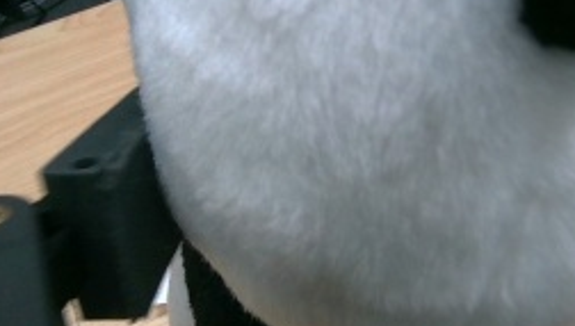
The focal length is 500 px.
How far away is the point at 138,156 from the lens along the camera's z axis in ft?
0.256

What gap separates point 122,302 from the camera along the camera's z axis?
79 millimetres

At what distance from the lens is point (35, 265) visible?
2.57 inches

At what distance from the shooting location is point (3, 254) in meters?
0.067

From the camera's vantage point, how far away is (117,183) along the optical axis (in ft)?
0.240

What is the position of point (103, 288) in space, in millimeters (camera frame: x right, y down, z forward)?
(-26, 18, 79)

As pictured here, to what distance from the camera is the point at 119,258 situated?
3.00 inches

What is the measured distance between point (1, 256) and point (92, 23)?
14.73 inches

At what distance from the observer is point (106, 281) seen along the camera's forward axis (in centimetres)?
7.8

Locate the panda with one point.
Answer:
[393,121]

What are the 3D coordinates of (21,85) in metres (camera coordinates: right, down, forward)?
(-0.178, -0.054, 0.359)

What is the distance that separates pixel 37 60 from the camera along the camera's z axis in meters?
0.376
